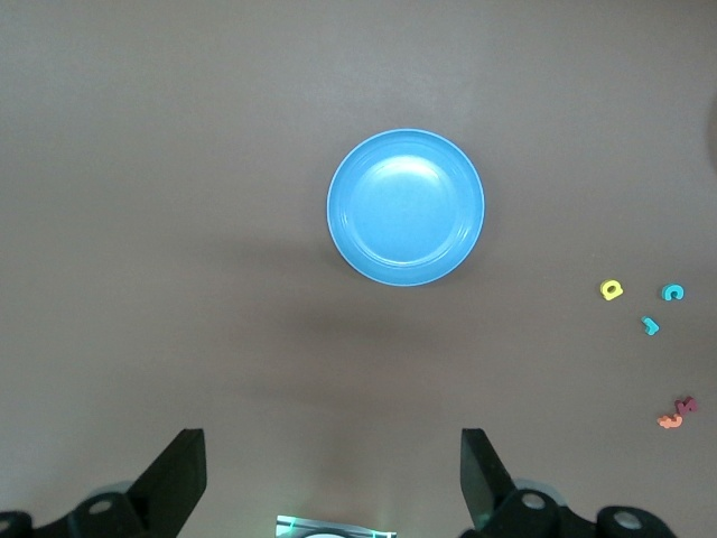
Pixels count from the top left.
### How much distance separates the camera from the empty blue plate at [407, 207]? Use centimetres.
56.3

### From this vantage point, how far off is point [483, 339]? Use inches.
24.0

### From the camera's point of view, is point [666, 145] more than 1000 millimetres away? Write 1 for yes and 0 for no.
0

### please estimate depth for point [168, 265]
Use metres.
0.600

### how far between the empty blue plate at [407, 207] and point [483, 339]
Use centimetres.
21.4

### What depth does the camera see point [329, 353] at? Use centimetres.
62.3

